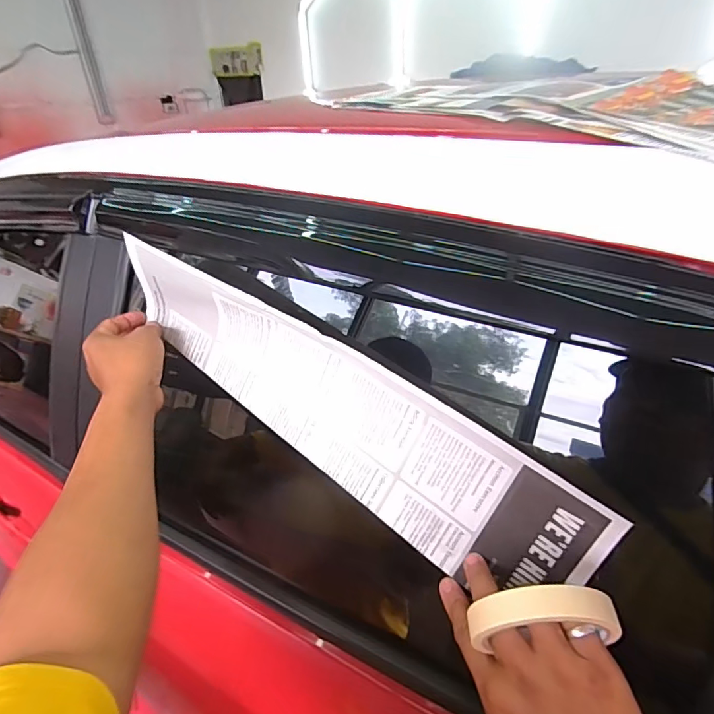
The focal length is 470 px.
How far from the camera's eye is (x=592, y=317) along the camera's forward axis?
0.63 metres

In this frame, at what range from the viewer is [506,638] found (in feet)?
1.06

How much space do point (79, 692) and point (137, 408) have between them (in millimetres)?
240

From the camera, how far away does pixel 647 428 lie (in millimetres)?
600

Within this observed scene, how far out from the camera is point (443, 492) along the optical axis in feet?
1.30

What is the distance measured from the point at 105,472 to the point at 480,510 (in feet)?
1.02

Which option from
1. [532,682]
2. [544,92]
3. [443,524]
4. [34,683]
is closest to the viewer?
[34,683]

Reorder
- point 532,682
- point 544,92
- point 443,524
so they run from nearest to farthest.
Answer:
1. point 532,682
2. point 443,524
3. point 544,92

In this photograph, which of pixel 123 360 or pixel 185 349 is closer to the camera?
pixel 123 360

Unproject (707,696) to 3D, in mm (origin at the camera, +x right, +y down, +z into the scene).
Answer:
(228, 221, 306)

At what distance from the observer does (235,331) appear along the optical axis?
1.631 feet

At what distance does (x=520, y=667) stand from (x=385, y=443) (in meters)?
0.19

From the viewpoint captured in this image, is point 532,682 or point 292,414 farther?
point 292,414

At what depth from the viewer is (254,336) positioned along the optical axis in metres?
0.48

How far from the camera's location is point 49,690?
0.26 metres

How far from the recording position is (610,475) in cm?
65.2

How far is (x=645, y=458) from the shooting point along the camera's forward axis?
59.9cm

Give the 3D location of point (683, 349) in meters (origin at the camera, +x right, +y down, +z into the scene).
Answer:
(0.378, -0.009, 0.545)

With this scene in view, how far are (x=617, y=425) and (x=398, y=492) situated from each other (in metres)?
0.40

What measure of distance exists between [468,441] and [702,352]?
332 millimetres

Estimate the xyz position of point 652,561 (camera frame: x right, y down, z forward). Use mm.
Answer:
(360, 249, 574)

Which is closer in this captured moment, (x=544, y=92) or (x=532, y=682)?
(x=532, y=682)

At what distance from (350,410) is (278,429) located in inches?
3.50
